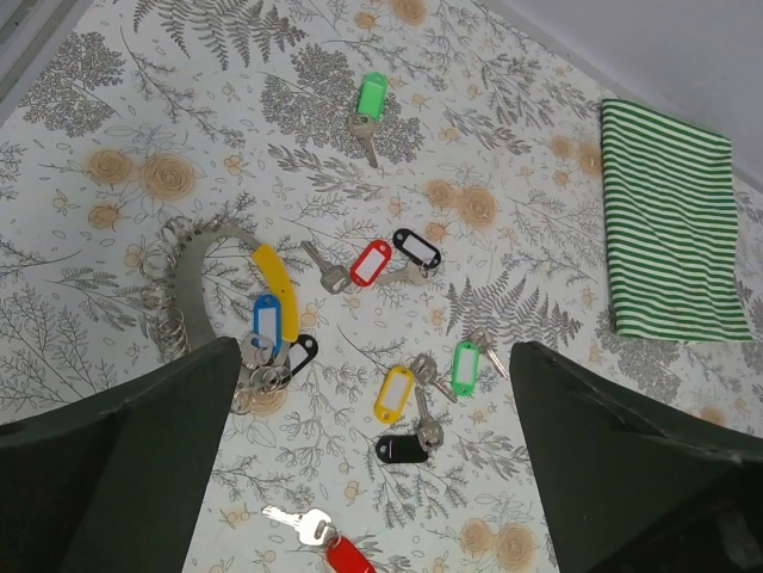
> which one's closer to the fingertips, the green-tagged key at pixel (374,84) or the black-tagged key at pixel (394,448)?
black-tagged key
> In this photo, would you say the yellow-tagged key at pixel (390,402) is down or up from the green-tagged key at pixel (374,84)?
down
